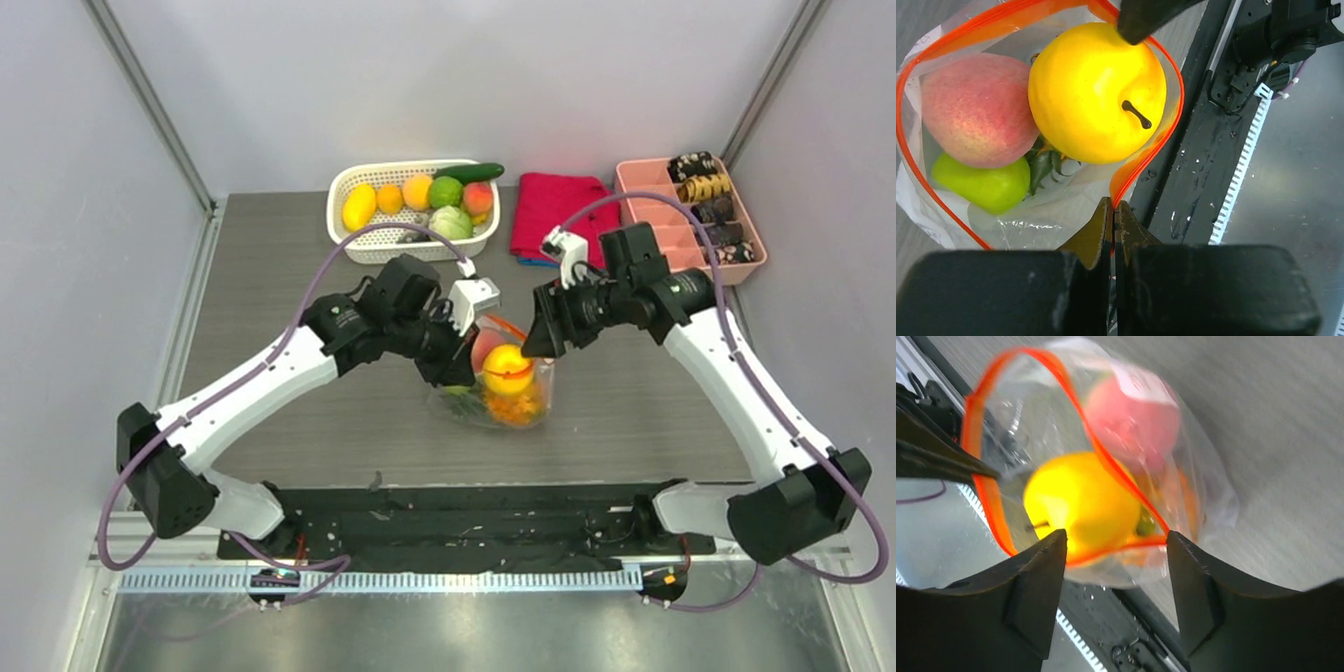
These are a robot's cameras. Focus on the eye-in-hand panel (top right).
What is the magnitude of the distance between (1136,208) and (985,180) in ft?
0.728

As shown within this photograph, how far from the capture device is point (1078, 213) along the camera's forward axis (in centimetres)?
34.5

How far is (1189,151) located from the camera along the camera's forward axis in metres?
0.404

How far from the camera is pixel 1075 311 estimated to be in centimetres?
3.9

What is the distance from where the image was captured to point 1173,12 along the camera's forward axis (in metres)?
0.112

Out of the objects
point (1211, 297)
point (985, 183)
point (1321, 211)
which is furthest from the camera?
point (1321, 211)

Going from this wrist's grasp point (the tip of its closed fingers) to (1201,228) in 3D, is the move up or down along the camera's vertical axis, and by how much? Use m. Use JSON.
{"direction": "down", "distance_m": 0.071}

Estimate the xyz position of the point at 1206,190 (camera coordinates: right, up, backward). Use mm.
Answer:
(129, -31, -414)

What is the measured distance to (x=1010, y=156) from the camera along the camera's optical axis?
0.175m

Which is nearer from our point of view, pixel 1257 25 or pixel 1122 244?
pixel 1122 244

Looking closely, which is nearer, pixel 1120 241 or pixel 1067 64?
pixel 1120 241

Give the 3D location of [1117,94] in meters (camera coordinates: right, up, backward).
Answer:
(-0.002, 0.039, -0.142)

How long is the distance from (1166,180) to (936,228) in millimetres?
286

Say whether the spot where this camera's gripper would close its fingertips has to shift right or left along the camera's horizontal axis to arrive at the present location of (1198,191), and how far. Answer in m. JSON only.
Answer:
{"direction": "right", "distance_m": 0.120}

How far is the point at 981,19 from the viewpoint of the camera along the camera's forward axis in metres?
0.142

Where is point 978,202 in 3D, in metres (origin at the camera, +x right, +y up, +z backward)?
(-0.120, -0.028, -0.230)

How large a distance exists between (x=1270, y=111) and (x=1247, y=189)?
13.7 centimetres

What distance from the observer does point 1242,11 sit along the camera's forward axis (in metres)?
0.414

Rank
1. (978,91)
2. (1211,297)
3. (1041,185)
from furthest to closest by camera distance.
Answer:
(1041,185) > (978,91) > (1211,297)

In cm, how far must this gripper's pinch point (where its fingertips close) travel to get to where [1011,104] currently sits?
8.8

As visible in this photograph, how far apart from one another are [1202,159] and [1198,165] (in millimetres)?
11

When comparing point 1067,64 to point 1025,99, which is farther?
point 1025,99

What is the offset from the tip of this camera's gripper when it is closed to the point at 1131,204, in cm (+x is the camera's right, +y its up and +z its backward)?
(1.8, -3.1, -24.0)

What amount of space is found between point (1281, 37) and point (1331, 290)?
48.9 cm

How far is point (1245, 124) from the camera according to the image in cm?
43.3

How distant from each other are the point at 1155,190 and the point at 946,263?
376 millimetres

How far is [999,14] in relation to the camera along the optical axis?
0.472ft
